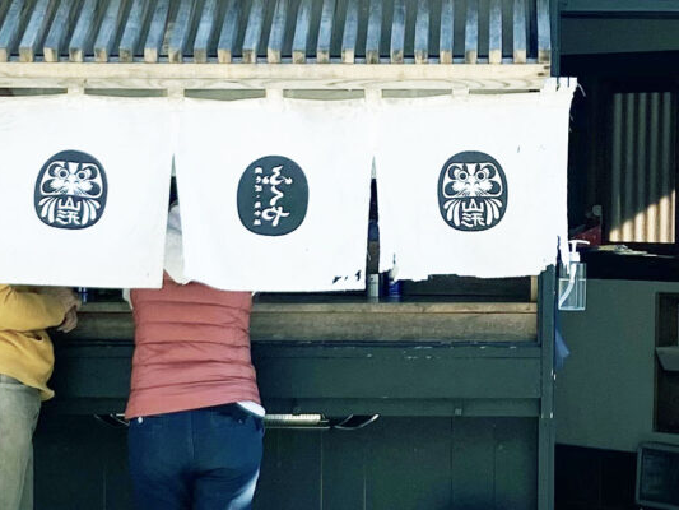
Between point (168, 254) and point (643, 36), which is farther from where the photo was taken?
point (643, 36)

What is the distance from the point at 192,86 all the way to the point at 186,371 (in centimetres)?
132

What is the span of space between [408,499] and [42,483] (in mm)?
1928

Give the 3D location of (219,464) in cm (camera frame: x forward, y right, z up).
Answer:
(566, -50, -87)

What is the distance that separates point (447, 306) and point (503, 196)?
0.80m

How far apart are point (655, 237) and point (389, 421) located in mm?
3296

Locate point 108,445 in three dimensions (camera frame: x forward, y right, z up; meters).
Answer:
(7.12, -1.21, -1.00)

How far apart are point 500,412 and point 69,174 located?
2.32 m

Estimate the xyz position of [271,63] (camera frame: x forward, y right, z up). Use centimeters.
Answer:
(610, -30, 86)

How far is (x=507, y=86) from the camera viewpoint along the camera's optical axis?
20.0 ft

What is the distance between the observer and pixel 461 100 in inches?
240

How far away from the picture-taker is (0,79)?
6199mm

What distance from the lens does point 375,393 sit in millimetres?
6498

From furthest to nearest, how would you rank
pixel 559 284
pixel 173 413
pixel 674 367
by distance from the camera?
pixel 674 367
pixel 559 284
pixel 173 413

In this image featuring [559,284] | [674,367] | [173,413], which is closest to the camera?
[173,413]

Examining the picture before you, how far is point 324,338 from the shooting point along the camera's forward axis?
22.0 ft

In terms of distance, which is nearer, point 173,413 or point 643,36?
point 173,413

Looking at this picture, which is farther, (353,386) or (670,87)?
(670,87)

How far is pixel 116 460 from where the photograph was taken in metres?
7.11

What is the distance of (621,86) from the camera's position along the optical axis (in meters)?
9.55

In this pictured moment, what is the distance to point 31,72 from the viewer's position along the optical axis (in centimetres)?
614

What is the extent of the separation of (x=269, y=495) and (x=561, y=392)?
3077 millimetres

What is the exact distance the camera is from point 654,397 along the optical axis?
30.1 ft
